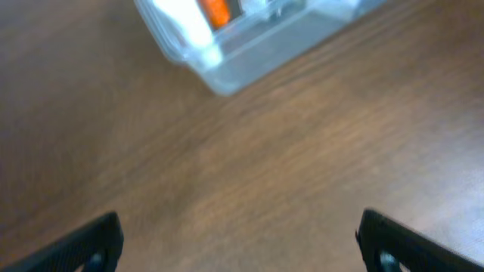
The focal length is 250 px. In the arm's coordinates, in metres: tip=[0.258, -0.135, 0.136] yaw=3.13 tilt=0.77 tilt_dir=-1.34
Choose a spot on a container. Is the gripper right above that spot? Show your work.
Container: at (234, 53)
Where the gripper would land: (275, 215)
Gap right in the picture: about -0.025 m
Gap up in the picture: about 0.131 m
Picture right, in the arm's axes = (cos(yaw), sin(yaw)) = (cos(3.13), sin(3.13)) = (-1.000, 0.012)
Picture up, in the arm's axes = (-sin(yaw), cos(yaw)) = (-0.012, -1.000)
Move = gap right * picture right + gap up * picture up = -0.025 * (-1.000, 0.012) + 0.131 * (-0.012, -1.000) = (0.023, -0.131) m
Target = tip + move = (0.258, -0.135) + (0.023, -0.131) = (0.281, -0.266) m
Length of the move = sqrt(0.023^2 + (-0.131)^2) = 0.133 m
Lined up (within 0.02 m)? 0.133 >= 0.02, so no
